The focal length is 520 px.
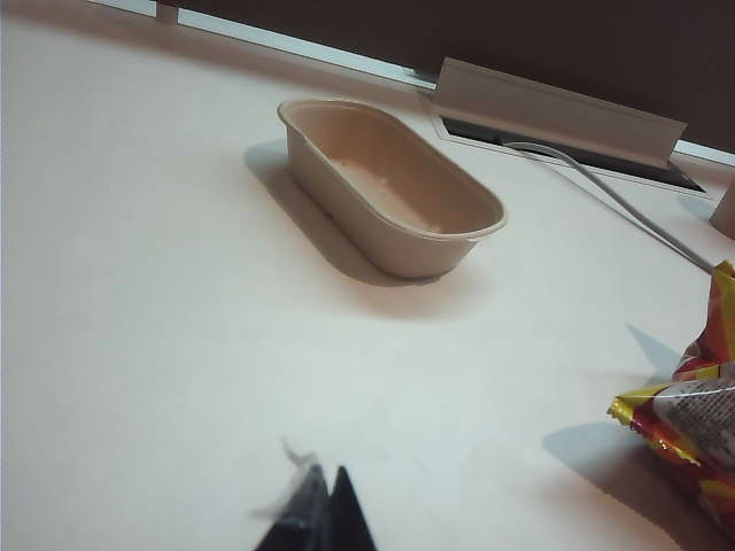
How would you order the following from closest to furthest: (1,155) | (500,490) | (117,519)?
1. (117,519)
2. (500,490)
3. (1,155)

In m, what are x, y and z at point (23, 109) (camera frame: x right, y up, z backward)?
(-0.254, 0.121, -0.375)

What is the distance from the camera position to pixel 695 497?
0.259 m

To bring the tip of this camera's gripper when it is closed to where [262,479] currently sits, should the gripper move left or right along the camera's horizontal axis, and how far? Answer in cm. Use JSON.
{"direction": "left", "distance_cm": 3.8}

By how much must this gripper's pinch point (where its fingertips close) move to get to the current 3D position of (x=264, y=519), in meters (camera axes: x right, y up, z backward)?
(-0.034, -0.056, -0.108)

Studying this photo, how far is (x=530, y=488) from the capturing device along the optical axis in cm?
25.0

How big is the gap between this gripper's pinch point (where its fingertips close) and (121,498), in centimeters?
13.8

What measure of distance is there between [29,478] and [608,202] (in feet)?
1.823

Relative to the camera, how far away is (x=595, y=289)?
41.4 cm

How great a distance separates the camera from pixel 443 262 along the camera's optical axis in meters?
0.343

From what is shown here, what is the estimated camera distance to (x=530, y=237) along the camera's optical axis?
1.480 feet

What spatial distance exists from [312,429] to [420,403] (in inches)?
2.40

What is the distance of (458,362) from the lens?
30.3 cm

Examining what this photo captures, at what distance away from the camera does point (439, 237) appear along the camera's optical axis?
0.312m

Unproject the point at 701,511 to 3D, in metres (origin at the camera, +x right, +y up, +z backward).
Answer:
(0.166, -0.120, -0.267)

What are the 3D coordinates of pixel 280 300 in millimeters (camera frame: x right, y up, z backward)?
(-56, -13, -300)

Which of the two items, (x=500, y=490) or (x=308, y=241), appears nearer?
(x=500, y=490)

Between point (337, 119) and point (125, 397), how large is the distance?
28.6 centimetres

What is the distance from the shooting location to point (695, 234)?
0.568 metres

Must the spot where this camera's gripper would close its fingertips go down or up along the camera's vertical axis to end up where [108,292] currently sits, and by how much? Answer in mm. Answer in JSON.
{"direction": "up", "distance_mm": 30}

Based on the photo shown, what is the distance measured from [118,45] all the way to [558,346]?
1.611 ft

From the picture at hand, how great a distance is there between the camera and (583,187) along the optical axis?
1.907 feet

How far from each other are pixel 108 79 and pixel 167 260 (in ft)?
0.805

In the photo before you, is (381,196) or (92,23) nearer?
(381,196)

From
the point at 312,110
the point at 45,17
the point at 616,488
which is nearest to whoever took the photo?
the point at 616,488

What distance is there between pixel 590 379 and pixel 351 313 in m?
0.155
